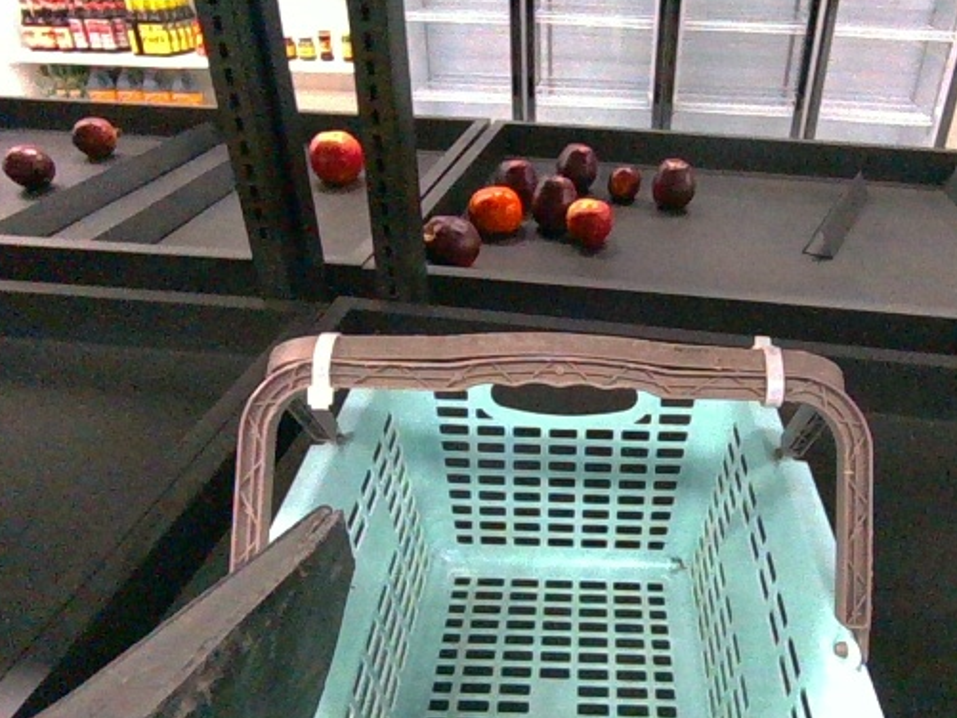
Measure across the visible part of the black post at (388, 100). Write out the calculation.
Real span ≈ 5.3 cm
Opposite edges: (359, 103), (411, 99)
Apparent span = √((411 − 359)² + (103 − 99)²) = 52 px
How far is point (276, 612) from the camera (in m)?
0.082
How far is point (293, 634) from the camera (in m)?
0.086
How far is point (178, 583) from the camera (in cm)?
57.5
